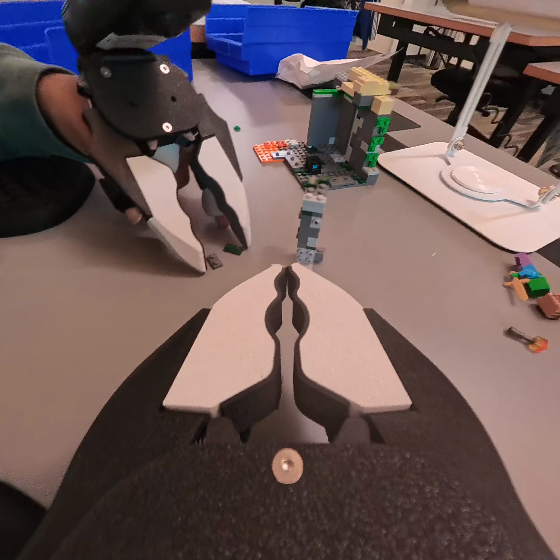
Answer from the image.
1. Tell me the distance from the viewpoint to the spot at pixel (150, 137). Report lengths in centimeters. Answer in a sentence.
The z-distance from the camera to the spot at pixel (150, 137) is 18.5 cm.
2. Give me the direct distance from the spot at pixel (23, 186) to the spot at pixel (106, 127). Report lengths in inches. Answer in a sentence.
The real-world distance between the spot at pixel (23, 186) and the spot at pixel (106, 127) is approximately 6.1 in.
